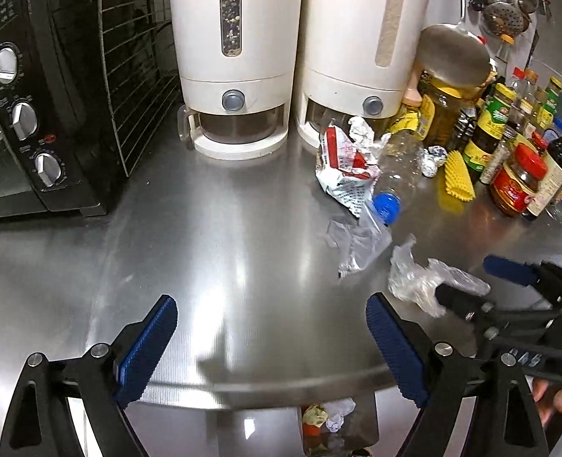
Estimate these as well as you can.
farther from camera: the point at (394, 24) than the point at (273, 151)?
no
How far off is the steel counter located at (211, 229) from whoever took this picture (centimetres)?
27 centimetres, roughly.
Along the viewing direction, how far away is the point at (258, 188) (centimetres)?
31 centimetres.
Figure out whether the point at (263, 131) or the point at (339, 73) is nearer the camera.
That would be the point at (339, 73).
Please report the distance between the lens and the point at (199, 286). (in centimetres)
The point at (199, 286) sits about 23 centimetres away.
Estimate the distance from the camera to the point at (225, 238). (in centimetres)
26 centimetres from the camera.
